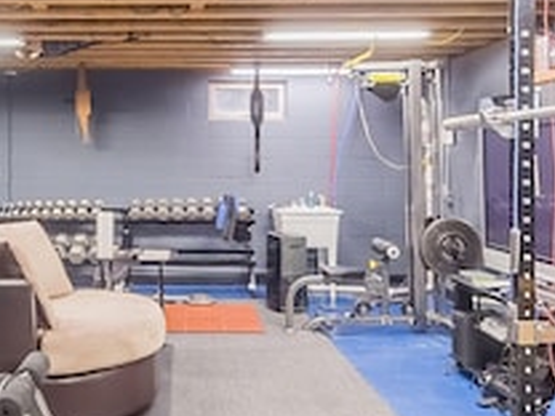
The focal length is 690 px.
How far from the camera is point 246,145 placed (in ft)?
25.6

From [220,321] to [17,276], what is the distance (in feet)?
8.63

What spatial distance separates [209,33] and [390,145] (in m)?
3.11

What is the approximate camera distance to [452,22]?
5.39 metres

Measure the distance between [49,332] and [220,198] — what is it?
435cm

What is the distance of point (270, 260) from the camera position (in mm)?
6629

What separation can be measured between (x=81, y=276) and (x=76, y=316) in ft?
13.4

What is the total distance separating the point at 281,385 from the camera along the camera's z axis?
4.35 meters

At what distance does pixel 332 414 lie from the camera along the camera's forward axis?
391 cm

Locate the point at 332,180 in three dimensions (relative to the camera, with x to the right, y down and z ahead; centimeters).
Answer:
(54, -35, 793)

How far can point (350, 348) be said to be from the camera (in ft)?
17.7

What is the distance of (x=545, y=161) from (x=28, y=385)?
364 centimetres

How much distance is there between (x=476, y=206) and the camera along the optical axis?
645 centimetres

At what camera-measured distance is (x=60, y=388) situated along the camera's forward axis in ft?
10.9

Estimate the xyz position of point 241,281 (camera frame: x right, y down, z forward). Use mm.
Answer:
(-457, 771, 7723)

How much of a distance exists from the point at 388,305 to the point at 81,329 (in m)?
3.67

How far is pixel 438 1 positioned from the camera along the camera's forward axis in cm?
462

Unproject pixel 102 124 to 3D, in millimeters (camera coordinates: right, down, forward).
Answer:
(-2003, -958, 7546)
